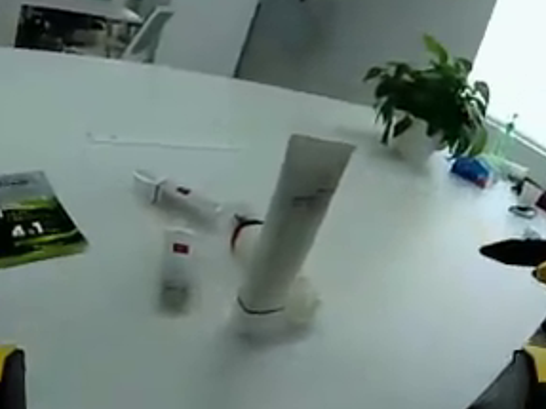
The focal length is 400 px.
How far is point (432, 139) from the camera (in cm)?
107.3
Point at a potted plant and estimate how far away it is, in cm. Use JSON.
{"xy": [430, 107], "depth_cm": 103.7}
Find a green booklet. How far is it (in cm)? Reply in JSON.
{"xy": [21, 225], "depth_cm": 35.4}
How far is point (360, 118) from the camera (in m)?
1.49
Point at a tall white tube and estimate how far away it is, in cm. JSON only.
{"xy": [312, 168], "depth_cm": 28.4}
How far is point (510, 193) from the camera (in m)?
1.30
